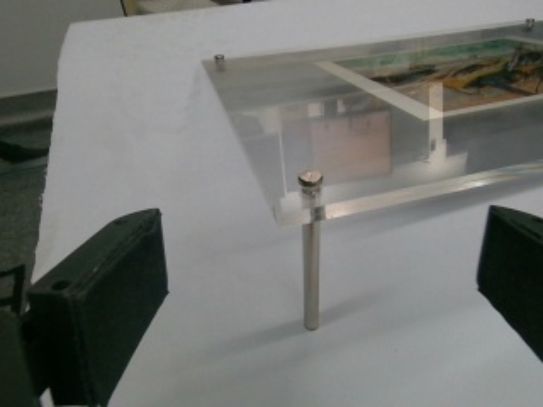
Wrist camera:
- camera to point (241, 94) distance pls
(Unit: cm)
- approx. 28.2 cm
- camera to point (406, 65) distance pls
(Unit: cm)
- approx. 30.7 cm
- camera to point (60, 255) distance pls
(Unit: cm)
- approx. 18.4 cm
